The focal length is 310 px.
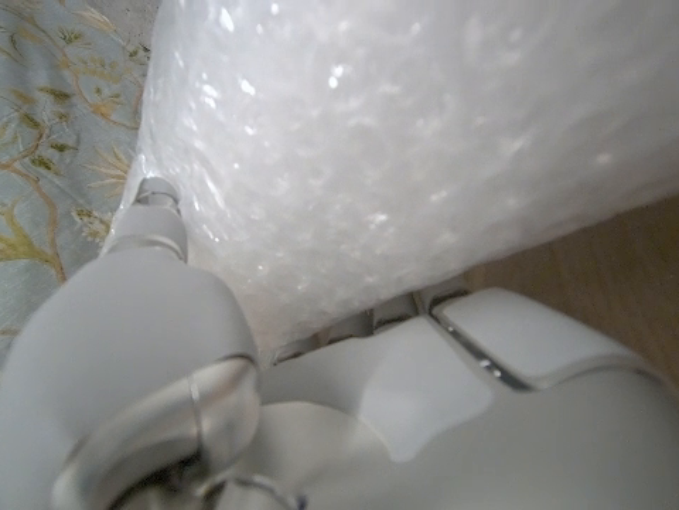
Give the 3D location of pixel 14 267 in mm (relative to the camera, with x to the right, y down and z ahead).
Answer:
(-377, 12, 315)

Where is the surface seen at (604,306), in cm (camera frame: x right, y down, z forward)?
(10.9, 2.0, 14.9)

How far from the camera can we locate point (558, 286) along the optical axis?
172 mm

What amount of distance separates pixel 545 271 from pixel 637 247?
1.44 inches

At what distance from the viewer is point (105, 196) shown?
43.9 cm

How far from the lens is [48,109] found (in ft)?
1.497

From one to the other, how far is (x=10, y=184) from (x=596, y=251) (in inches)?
23.21

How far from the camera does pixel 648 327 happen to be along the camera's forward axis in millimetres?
132

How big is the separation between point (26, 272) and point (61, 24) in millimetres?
569

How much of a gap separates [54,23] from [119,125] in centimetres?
28.4

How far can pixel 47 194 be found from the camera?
0.382 meters

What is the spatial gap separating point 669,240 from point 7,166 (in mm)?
628

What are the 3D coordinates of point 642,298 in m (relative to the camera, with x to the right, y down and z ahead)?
(0.115, 0.016, 0.139)

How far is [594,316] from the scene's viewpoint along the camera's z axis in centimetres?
14.9

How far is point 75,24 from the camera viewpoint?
609mm

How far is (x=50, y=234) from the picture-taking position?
1.171 ft

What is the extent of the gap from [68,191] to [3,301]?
0.173 m

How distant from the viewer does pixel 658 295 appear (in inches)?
5.34
